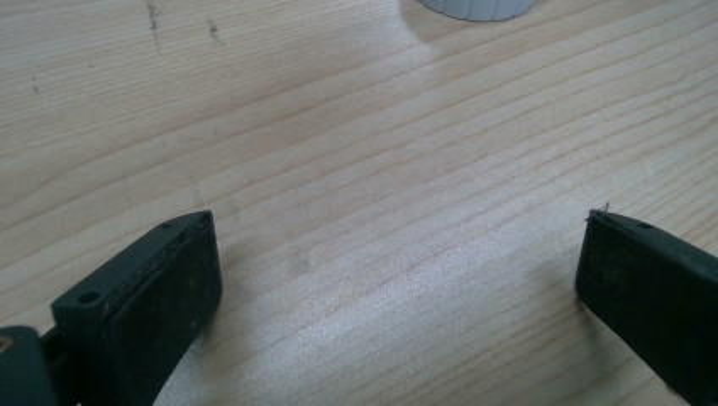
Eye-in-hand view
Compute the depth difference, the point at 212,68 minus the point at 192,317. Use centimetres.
Approximately 5.9 cm.

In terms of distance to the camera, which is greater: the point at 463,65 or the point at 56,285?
The point at 463,65.

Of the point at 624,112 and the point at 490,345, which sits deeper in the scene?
The point at 624,112.

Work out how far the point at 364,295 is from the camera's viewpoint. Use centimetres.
Approximately 9.6 cm.

